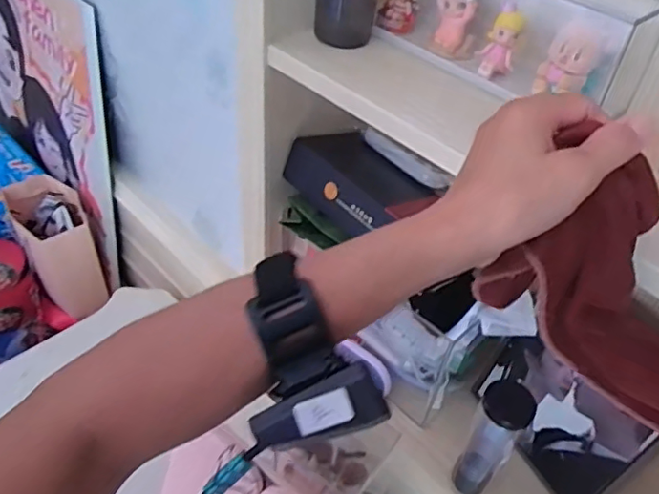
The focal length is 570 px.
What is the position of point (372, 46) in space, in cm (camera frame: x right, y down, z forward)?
(4.6, -21.3, 59.9)

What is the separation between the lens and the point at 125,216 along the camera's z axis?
3.562ft

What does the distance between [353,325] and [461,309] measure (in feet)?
1.162

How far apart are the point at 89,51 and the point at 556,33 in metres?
0.676

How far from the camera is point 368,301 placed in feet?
0.995

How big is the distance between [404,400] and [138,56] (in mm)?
628

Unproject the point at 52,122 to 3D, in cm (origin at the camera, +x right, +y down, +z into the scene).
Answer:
(-52.0, -23.4, 107.1)

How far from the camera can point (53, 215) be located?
102.2 centimetres

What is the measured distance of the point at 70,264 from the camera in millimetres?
1049

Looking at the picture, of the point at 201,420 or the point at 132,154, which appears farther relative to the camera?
the point at 132,154

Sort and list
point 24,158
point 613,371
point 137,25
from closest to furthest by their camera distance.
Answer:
point 613,371 → point 137,25 → point 24,158

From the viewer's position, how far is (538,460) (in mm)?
671

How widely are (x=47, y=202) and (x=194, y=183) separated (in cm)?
29.1

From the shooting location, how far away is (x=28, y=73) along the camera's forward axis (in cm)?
103.2

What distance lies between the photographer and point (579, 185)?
0.289m

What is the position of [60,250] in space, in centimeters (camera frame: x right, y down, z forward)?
(-47.5, 0.6, 101.1)

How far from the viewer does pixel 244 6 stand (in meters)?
0.573

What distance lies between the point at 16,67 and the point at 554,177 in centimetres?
107.2

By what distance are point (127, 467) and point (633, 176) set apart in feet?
1.043

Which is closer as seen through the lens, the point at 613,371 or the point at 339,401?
the point at 339,401

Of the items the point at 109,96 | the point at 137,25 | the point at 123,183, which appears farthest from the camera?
the point at 123,183

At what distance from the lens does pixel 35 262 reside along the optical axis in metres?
1.004

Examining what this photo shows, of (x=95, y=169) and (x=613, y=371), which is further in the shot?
(x=95, y=169)
